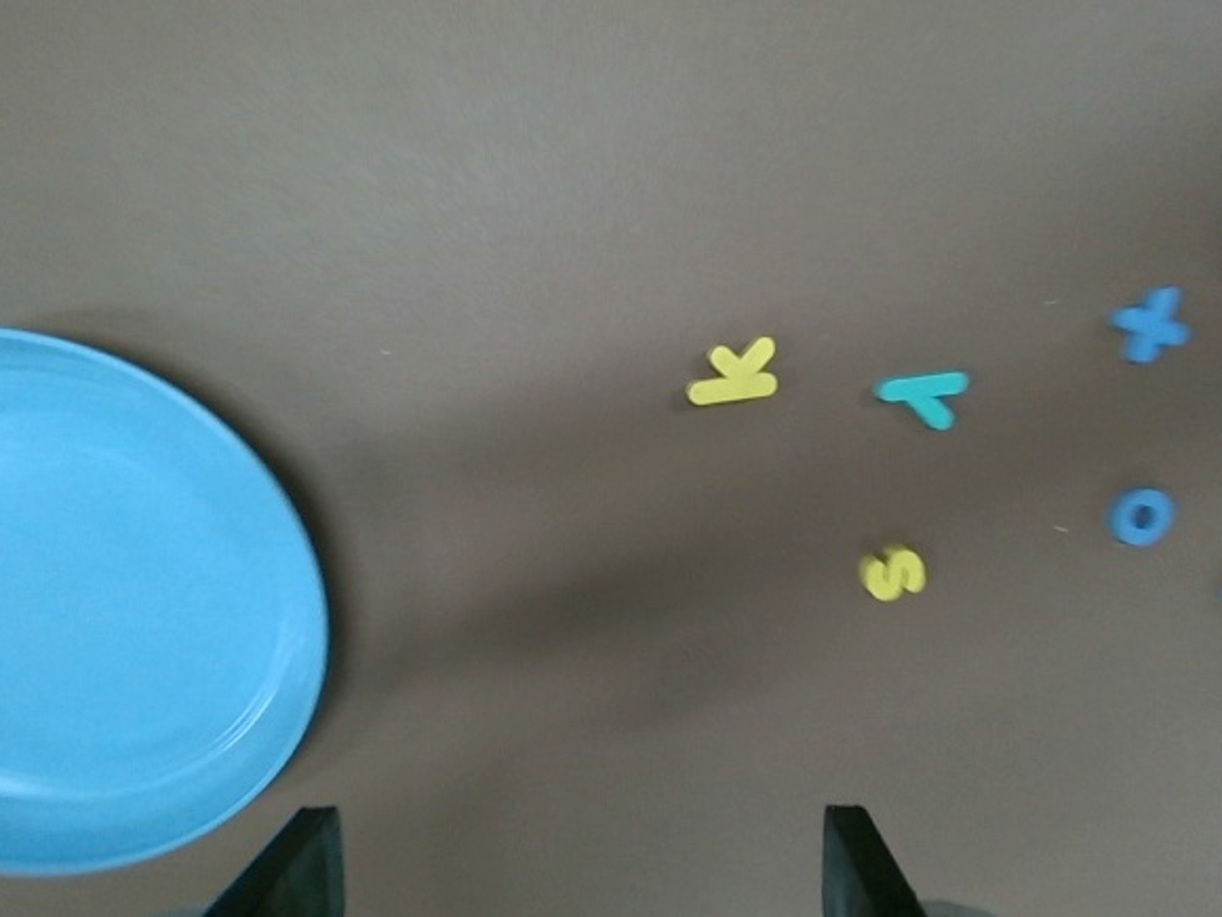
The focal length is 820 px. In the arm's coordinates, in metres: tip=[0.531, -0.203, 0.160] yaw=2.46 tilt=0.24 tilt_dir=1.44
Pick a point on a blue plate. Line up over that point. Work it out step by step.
Blue plate: pixel (140, 595)
Where the gripper would land: (555, 557)
Gap right in the picture: about -0.150 m
Gap up in the picture: about -0.001 m
Picture right, in the arm's axes = (cos(yaw), sin(yaw)) = (cos(2.46), sin(2.46)) = (-0.777, 0.630)
Picture up, in the arm's axes = (-sin(yaw), cos(yaw)) = (-0.630, -0.777)
Move = gap right * picture right + gap up * picture up = -0.150 * (-0.777, 0.630) + (-0.001) * (-0.630, -0.777) = (0.117, -0.094) m
Goal = tip + move = (0.531, -0.203) + (0.117, -0.094) = (0.648, -0.297) m
Distance to move = sqrt(0.117^2 + (-0.094)^2) = 0.150 m
Lined up before moving (within 0.02 m)? 0.150 >= 0.02, so no
